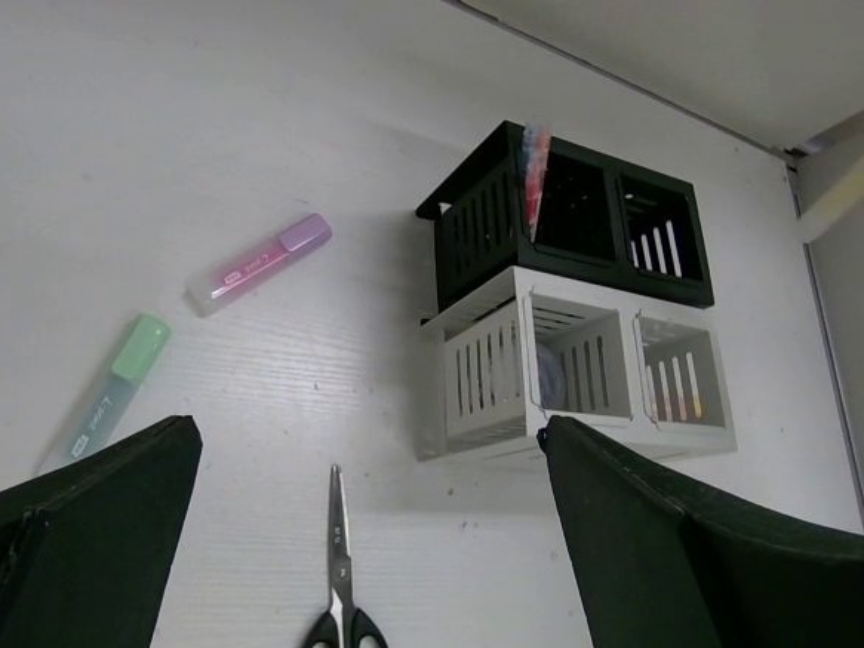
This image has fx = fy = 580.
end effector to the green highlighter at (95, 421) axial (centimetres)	10.5
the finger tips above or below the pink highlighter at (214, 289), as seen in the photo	below
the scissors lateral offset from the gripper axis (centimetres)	2.8 left
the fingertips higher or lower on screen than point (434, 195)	lower
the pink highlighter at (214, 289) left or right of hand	left
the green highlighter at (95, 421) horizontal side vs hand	left
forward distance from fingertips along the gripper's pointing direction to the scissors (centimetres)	2.1
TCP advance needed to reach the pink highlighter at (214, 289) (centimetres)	20.5
